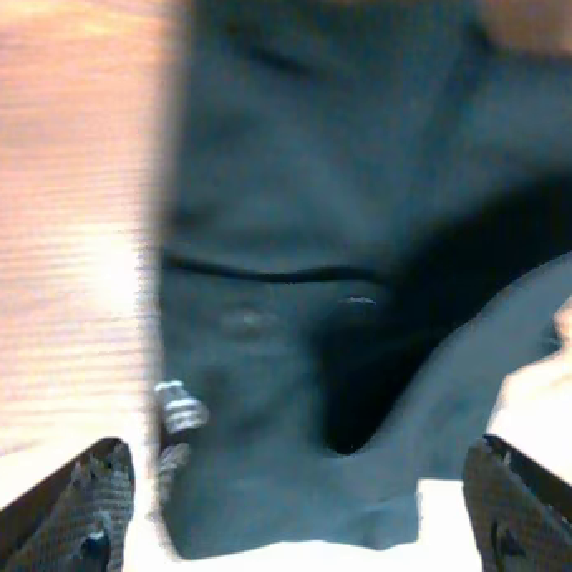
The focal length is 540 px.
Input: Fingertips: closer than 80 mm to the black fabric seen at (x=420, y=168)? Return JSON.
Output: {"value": false}
